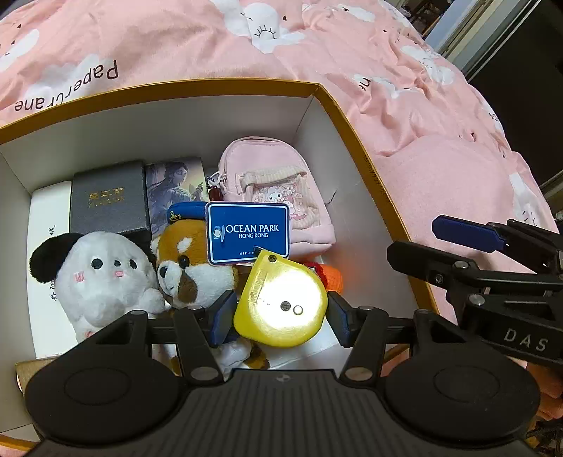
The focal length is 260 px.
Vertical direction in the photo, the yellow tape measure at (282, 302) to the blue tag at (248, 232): up.
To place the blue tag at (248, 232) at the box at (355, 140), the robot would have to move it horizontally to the right in the image.
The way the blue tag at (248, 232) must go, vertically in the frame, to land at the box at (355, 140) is up.
